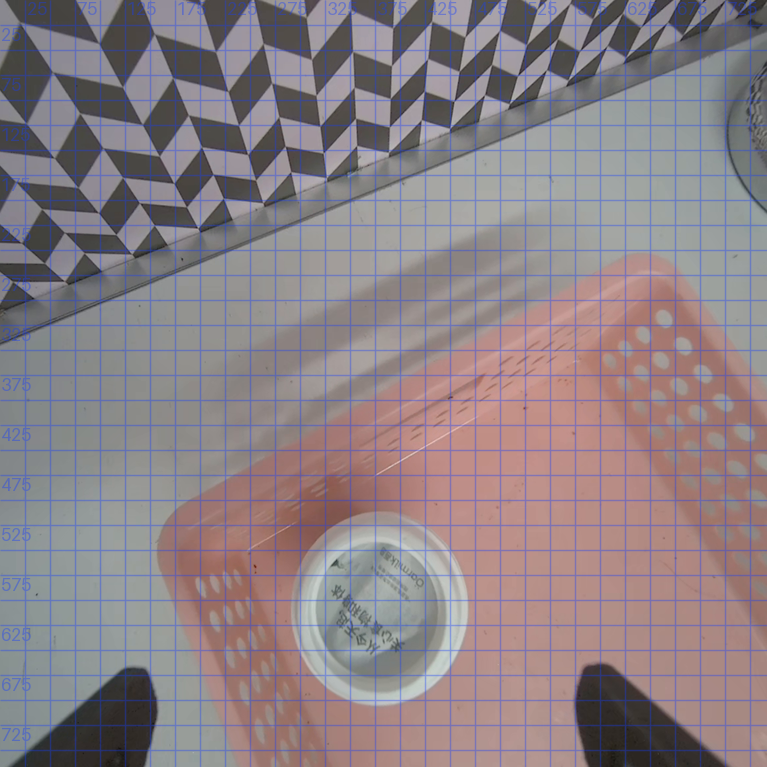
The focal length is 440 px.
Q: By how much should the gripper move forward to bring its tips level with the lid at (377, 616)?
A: ~6.7 cm
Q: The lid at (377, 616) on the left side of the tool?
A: nope
